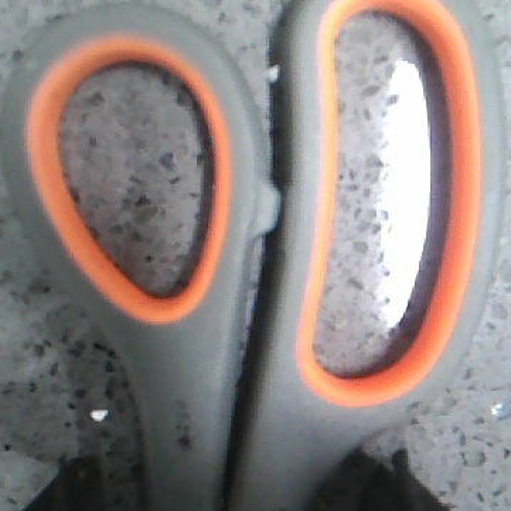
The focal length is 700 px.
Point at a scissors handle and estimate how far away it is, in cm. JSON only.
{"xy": [310, 416], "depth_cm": 11.3}
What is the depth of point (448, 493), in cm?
12.5
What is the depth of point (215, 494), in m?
0.116
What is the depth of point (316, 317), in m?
0.113
